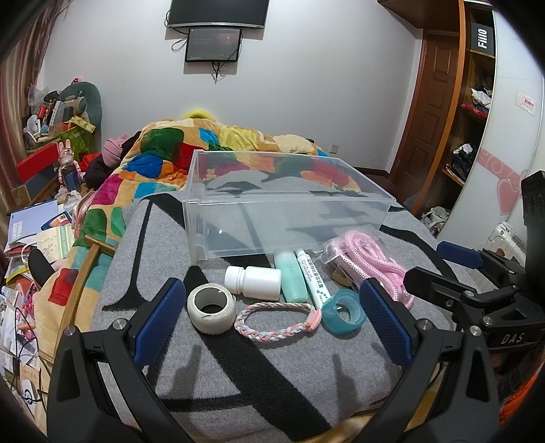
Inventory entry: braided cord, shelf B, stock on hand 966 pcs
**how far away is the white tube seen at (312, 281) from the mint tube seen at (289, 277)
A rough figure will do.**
About 2 centimeters.

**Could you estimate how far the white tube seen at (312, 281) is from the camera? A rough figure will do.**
About 20 centimeters.

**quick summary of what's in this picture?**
Black gripper fingers reach toward a few small items, including a braided cord and a pink ribbed object, in front of a clear bin on a grey surface, with a colourful quilt and a cluttered room behind.

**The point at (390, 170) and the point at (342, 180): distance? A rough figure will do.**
About 242 centimeters.

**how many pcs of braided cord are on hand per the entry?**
The entry lists 966 pcs on hand.

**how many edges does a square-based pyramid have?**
A square-based pyramid has 8 edges.

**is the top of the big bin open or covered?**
Open, no lid on

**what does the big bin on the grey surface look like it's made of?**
It looks like clear plastic.

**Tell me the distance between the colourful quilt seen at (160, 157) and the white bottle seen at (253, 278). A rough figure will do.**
About 62 centimeters.

